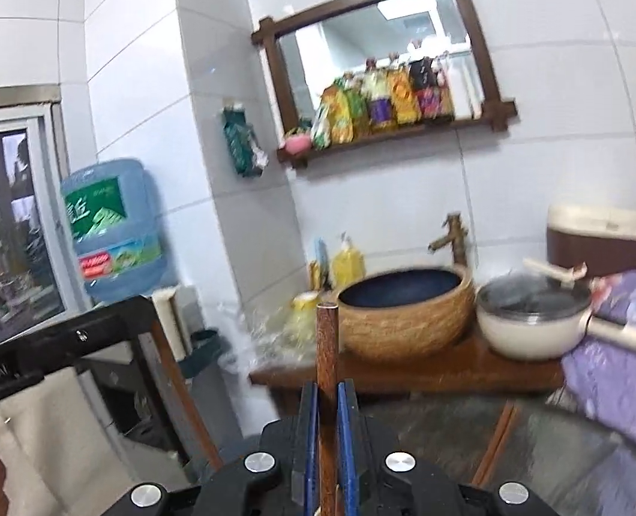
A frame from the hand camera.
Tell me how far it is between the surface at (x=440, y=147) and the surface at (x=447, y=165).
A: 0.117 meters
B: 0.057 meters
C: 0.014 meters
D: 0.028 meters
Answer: B
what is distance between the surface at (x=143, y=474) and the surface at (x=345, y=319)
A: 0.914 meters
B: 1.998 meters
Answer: A
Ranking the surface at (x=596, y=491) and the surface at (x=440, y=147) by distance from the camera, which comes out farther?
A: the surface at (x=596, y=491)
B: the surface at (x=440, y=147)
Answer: B
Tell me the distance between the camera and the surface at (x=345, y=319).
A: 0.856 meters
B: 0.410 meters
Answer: A
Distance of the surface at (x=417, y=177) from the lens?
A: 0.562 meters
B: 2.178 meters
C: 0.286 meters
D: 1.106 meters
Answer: D
